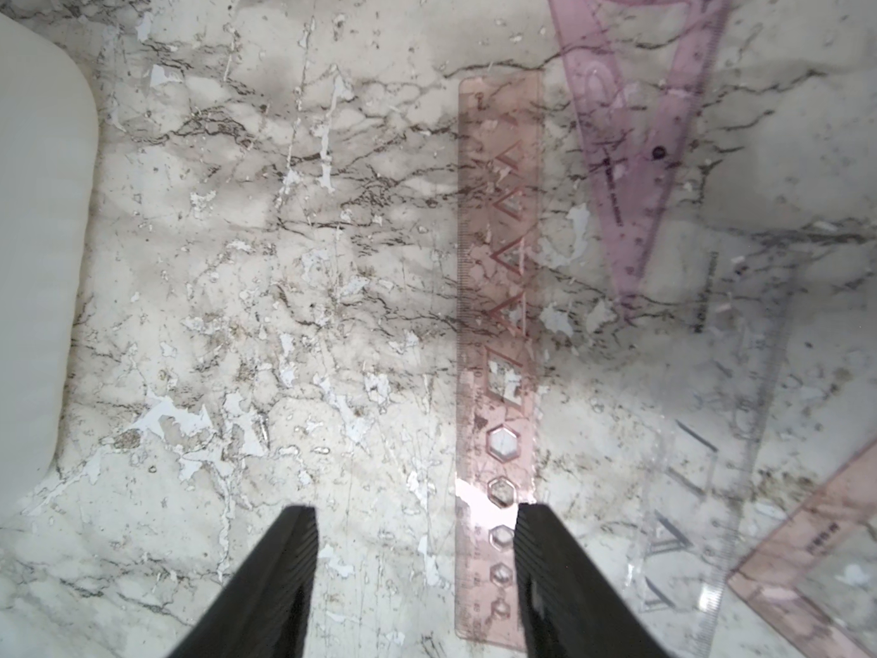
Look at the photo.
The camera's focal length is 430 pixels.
What's the horizontal offset of the long pinkish ruler seen at (x=500, y=102) from the tool tip in this view?
A: right by 1.4 in
B: left by 1.4 in
-> A
What advance is still needed to bring the fingertips level with the long pinkish ruler seen at (x=500, y=102)?
A: 2.1 in
B: 4.4 in
-> B
